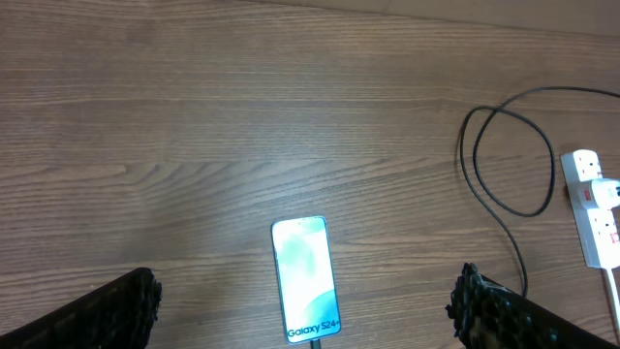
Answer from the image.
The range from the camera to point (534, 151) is 56.8 cm.
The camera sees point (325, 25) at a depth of 50.8 cm.
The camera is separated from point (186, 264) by 39.7 cm.
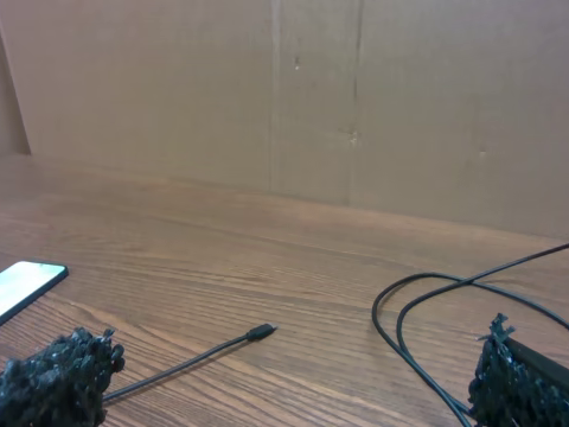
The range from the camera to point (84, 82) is 81.6 cm.
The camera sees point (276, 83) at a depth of 63.9 cm.
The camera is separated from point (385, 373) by 32.6 cm.
